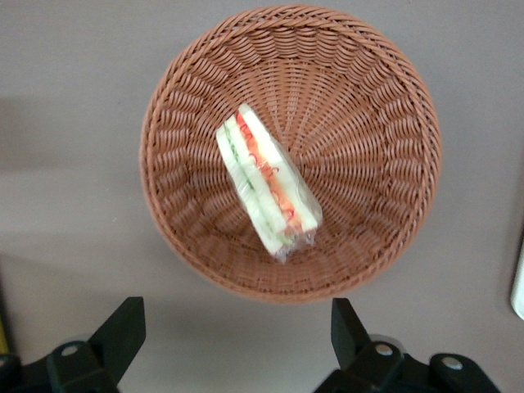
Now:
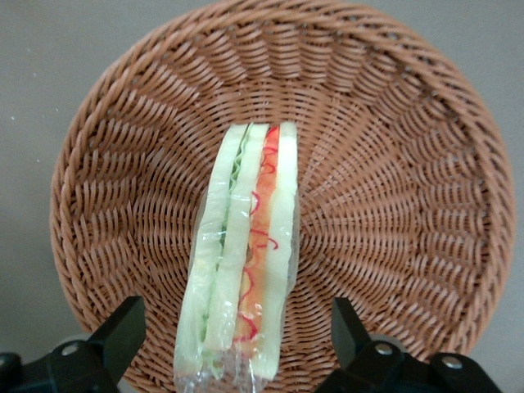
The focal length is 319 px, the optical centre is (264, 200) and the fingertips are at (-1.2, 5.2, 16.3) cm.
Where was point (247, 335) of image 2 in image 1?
[291, 215]
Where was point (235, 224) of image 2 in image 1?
[252, 175]
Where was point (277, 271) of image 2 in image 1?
[285, 179]
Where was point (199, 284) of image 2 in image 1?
[255, 211]
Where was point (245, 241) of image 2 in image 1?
[262, 179]
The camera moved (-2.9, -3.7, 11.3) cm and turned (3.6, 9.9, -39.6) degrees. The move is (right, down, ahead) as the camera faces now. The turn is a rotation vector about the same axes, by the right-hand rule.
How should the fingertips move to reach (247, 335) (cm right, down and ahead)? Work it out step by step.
In image 1: (291, 215)
Lens distortion: small
With the camera's turn undone = (291, 215) rotated by (-3.6, -9.9, 39.6) degrees = (217, 229)
Parallax in y = 229 - 335 = -106 px
Pixels from centre = 229 - 200 = 29 px
Depth = (focal length * move down - pixels from centre * move ahead) / parallax = (319 * (-3.7) - 29 * 11.3) / (-106) = (-1180.3 - 327.7) / (-106) = -1508 / (-106) = 14.2 cm
Right of the camera = (x - centre x) * depth / focal length = (247 - 264) * 14.2 / 319 = -0.8 cm
Down from the camera = (y - centre y) * depth / focal length = (335 - 200) * 14.2 / 319 = 6.0 cm
From the fingertips = (right, down, depth) - fingertips = (-0.8, 6.0, 14.2) - (-1.2, 5.2, 16.3) = (0.4, 0.8, -2.1) cm
Between the fingers? yes
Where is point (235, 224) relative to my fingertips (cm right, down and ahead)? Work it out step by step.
In image 1: (252, 175)
Lens distortion: small
With the camera's turn undone = (252, 175) rotated by (-3.6, -9.9, 39.6) degrees = (213, 173)
Parallax in y = 173 - 224 = -51 px
Pixels from centre = 173 - 200 = -27 px
Depth = (focal length * move down - pixels from centre * move ahead) / parallax = (319 * (-3.7) - (-27) * 11.3) / (-51) = (-1180.3 - (-305.1)) / (-51) = -875.2 / (-51) = 17.2 cm
Right of the camera = (x - centre x) * depth / focal length = (235 - 264) * 17.2 / 319 = -1.6 cm
Down from the camera = (y - centre y) * depth / focal length = (224 - 200) * 17.2 / 319 = 1.3 cm
From the fingertips = (right, down, depth) - fingertips = (-1.6, 1.3, 17.2) - (-1.2, 5.2, 16.3) = (-0.4, -3.9, 0.9) cm
Between the fingers? no
